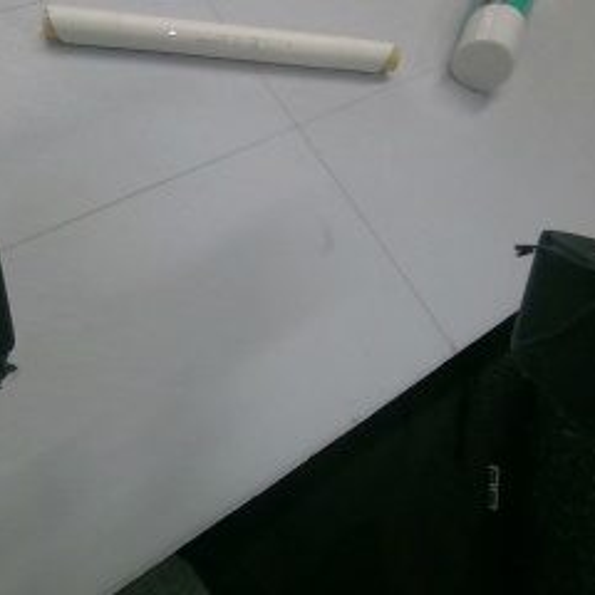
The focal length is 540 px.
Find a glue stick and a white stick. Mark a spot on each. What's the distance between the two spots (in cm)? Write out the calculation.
Glue stick: pixel (494, 30), depth ≈ 22.7 cm
White stick: pixel (246, 48), depth ≈ 21.8 cm
Gap across the image ≈ 10.6 cm
Depth gap = 22.7 - 21.8 = 0.9 cm
Distance = sqrt(gap across the image^2 + depth gap^2) = sqrt(10.6^2 + 0.9^2) = 10.6 cm
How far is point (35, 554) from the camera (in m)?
0.145
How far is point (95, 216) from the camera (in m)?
0.184
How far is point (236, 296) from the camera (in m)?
0.185
